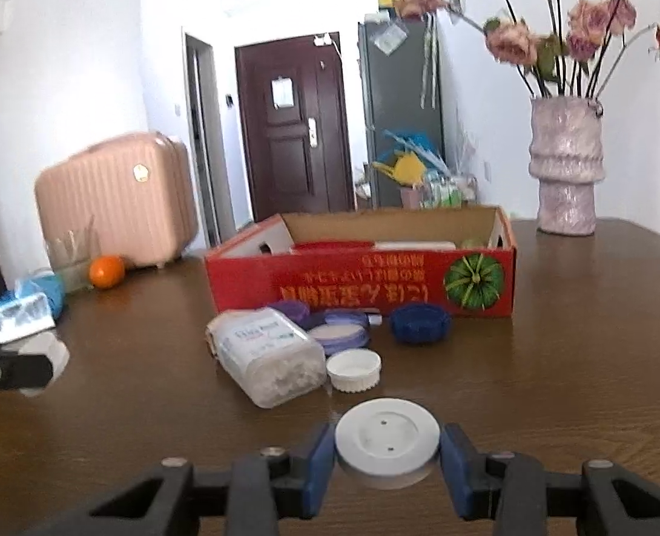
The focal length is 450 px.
### Distance to the spot at (x=427, y=303) exceeds distance to the flat white disc near (x=387, y=436) by how much? Not visible? Then just say "absent".
By about 0.31 meters.

### When you look at this picture and think about how far things are from the camera, which would you say is nearer, the red box near (x=362, y=279) or the spot at (x=299, y=163)? Not visible? Then just say "absent".
The red box near (x=362, y=279) is nearer the lens.

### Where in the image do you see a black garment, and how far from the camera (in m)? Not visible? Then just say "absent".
absent

### How far from the camera would you say the spot at (x=297, y=138) is?
I'd estimate 4.91 meters.

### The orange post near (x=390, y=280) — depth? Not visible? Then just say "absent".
absent

